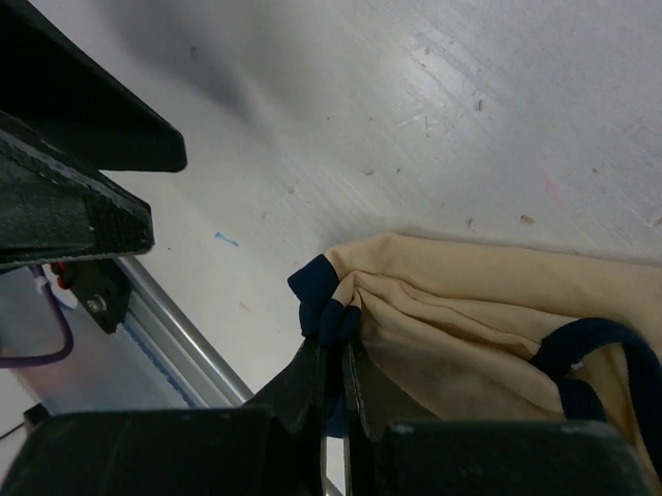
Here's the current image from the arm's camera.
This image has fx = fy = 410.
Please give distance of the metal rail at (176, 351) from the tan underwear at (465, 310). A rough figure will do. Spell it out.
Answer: two hundred eleven millimetres
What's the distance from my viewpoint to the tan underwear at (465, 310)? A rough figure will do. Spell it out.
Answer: one hundred seventeen millimetres
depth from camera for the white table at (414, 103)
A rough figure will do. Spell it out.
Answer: one hundred fourteen millimetres
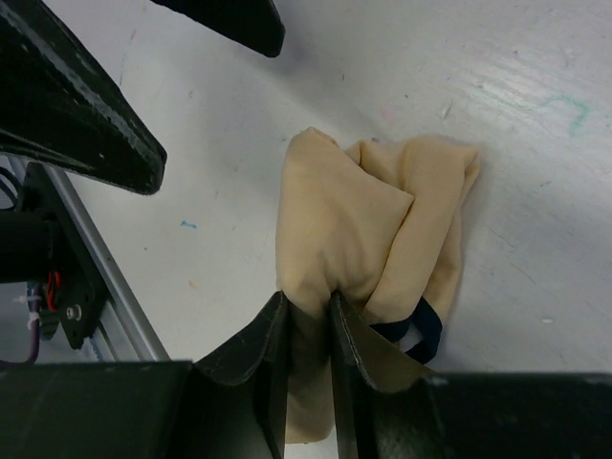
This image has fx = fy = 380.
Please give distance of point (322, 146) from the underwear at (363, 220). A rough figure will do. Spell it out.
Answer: twenty-eight millimetres
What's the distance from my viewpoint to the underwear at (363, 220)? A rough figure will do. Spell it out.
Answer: one hundred twenty-six millimetres
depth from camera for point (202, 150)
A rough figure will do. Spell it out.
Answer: two hundred twenty-two millimetres
